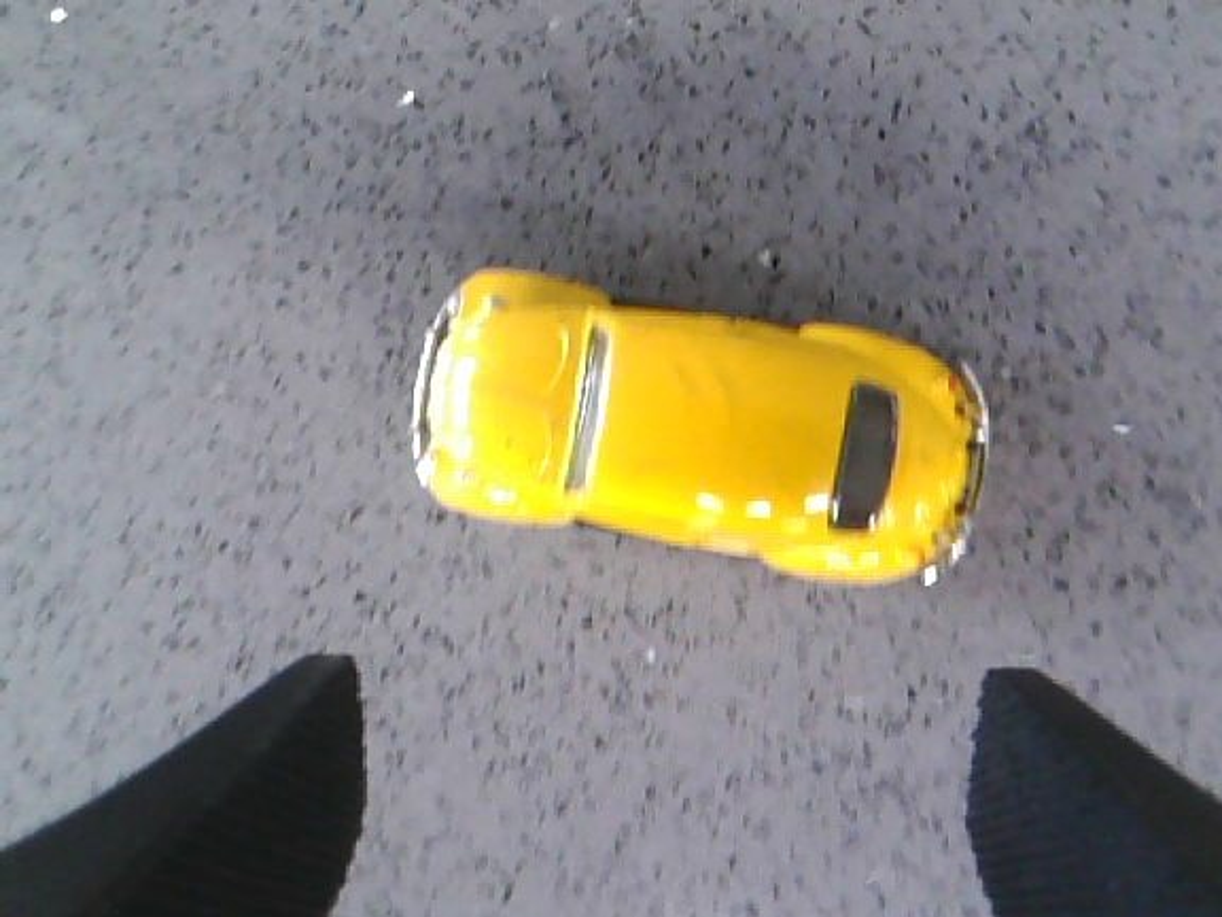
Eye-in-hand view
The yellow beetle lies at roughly one hundred eighty-seven millimetres from the camera.
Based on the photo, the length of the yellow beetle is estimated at one hundred fourteen millimetres.
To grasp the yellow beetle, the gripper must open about forty-three millimetres.
